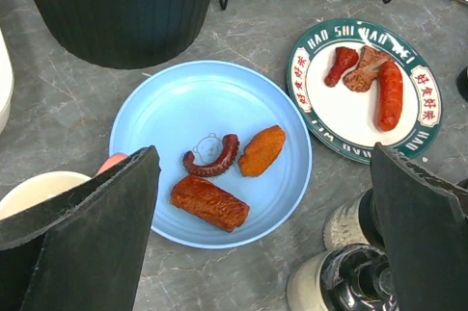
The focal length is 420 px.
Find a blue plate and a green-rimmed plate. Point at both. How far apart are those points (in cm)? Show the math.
Blue plate: at (206, 100), depth ~ 45.6 cm
Green-rimmed plate: at (340, 110), depth ~ 49.4 cm
Gap in the image plane ~ 15.3 cm
Depth gap = 49.4 - 45.6 = 3.8 cm
Total distance = sqrt(gap in the image plane**2 + depth gap**2) = sqrt(15.3**2 + 3.8**2) = 15.8 cm
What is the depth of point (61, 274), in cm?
7.8
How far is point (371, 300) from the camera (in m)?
0.290
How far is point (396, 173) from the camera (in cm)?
11.9
